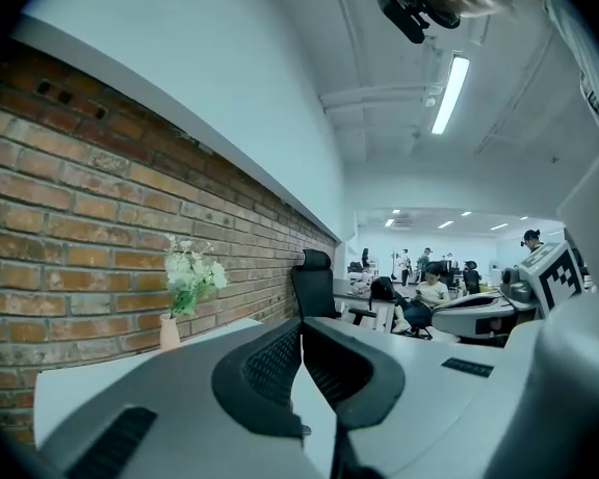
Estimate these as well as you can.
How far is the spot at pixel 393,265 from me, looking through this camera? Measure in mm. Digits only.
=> 4021
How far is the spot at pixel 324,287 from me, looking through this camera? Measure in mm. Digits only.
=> 1277
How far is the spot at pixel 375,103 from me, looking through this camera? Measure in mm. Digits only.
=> 1310
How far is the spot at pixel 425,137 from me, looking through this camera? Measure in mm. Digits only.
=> 1962
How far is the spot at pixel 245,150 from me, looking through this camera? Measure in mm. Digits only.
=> 496
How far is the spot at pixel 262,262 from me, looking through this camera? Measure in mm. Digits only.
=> 835
